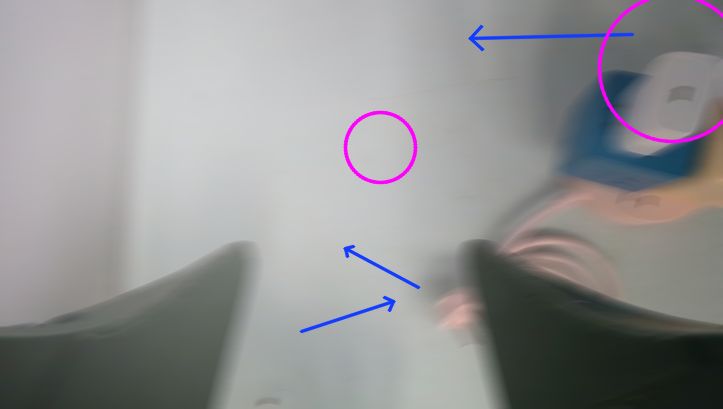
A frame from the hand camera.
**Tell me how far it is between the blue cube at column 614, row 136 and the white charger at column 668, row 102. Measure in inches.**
1.6 inches

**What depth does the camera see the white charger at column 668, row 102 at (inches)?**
7.2 inches

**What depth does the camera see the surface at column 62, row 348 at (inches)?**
2.2 inches

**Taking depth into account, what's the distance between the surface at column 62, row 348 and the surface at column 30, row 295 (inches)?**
15.9 inches

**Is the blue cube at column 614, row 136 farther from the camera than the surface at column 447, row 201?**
no

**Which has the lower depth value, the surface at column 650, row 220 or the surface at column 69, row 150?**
the surface at column 650, row 220

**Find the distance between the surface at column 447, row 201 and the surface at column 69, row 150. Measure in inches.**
15.5 inches

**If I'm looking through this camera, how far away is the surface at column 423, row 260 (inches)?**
12.8 inches

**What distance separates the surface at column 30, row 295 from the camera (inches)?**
13.7 inches

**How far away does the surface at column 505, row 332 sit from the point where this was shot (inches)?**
4.3 inches

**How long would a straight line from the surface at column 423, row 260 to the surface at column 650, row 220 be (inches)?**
6.9 inches

